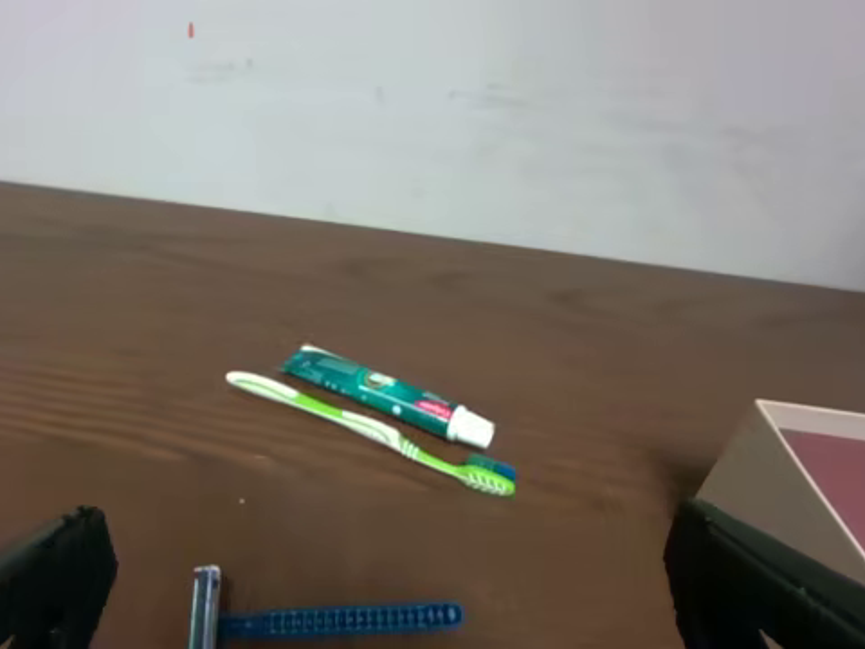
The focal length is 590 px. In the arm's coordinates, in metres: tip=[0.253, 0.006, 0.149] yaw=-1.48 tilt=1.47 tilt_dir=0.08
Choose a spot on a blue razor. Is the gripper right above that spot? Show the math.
Blue razor: pixel (336, 619)
Spot straight below the gripper: below the image
Error right in the image ≈ 0.005 m
Error up in the image ≈ 0.081 m
Image right, in the arm's axes = (cos(yaw), sin(yaw)) = (cos(-1.48), sin(-1.48)) = (0.091, -0.996)
Image up, in the arm's axes = (-sin(yaw), cos(yaw)) = (0.996, 0.091)
Move = error right · image right + error up · image up = 0.005 · (0.091, -0.996) + 0.081 · (0.996, 0.091) = (0.081, 0.002) m
Goal = tip + move = (0.253, 0.006) + (0.081, 0.002) = (0.334, 0.008) m
Length of the move = √(0.081² + 0.002²) = 0.081 m
Lined up (within 0.02 m)? 0.081 ≥ 0.02, so no
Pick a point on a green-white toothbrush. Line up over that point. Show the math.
Green-white toothbrush: pixel (372, 429)
Spot straight below the gripper: below the image
Error right in the image ≈ 0.019 m
Error up in the image ≈ 0.196 m
Image right, in the arm's axes = (cos(yaw), sin(yaw)) = (cos(-1.48), sin(-1.48)) = (0.091, -0.996)
Image up, in the arm's axes = (-sin(yaw), cos(yaw)) = (0.996, 0.091)
Move = error right · image right + error up · image up = 0.019 · (0.091, -0.996) + 0.196 · (0.996, 0.091) = (0.197, -0.001) m
Goal = tip + move = (0.253, 0.006) + (0.197, -0.001) = (0.450, 0.005) m
Length of the move = √(0.197² + (-0.001)²) = 0.197 m
Lined up already (within 0.02 m)? 0.197 ≥ 0.02, so no
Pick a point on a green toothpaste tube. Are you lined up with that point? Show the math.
Green toothpaste tube: pixel (381, 392)
Spot straight below the gripper: below the image
Error right in the image ≈ 0.023 m
Error up in the image ≈ 0.222 m
Image right, in the arm's axes = (cos(yaw), sin(yaw)) = (cos(-1.48), sin(-1.48)) = (0.091, -0.996)
Image up, in the arm's axes = (-sin(yaw), cos(yaw)) = (0.996, 0.091)
Move = error right · image right + error up · image up = 0.023 · (0.091, -0.996) + 0.222 · (0.996, 0.091) = (0.223, -0.003) m
Goal = tip + move = (0.253, 0.006) + (0.223, -0.003) = (0.476, 0.003) m
Length of the move = √(0.223² + (-0.003)²) = 0.223 m
Lined up (within 0.02 m)? 0.223 ≥ 0.02, so no
